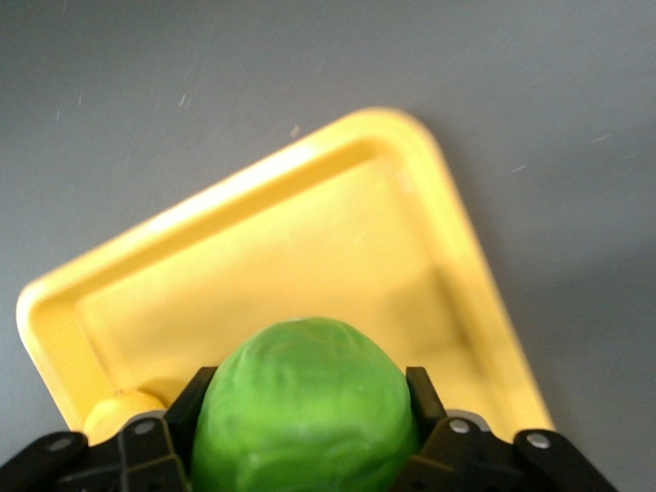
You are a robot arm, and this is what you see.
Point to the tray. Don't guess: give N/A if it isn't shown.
x=308, y=236
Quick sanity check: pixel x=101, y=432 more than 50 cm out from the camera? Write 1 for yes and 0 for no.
0
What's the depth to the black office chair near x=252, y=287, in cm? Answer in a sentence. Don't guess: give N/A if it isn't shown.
N/A
